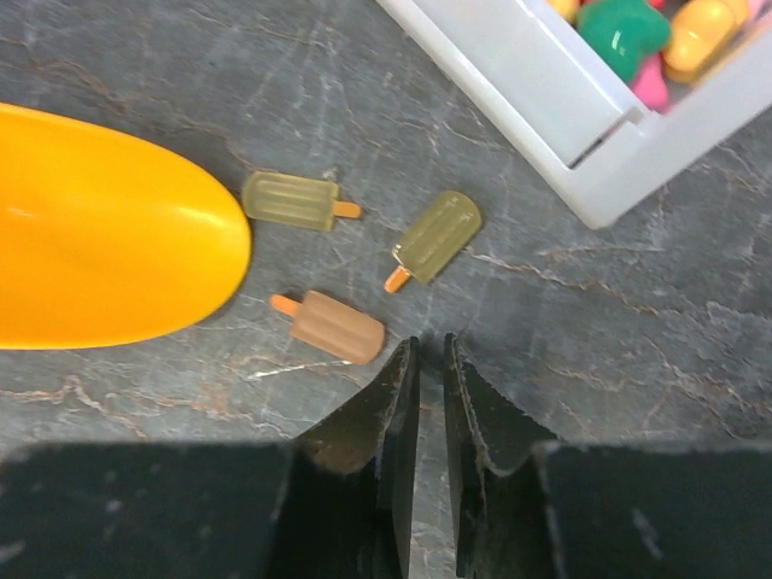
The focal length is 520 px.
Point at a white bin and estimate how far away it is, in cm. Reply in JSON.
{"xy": [556, 109], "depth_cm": 11.5}
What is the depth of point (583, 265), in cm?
15.2
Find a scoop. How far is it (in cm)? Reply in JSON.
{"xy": [60, 230], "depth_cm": 14.7}
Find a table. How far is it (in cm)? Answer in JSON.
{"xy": [713, 303], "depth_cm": 15.0}
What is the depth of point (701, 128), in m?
0.098
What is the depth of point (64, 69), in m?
0.161
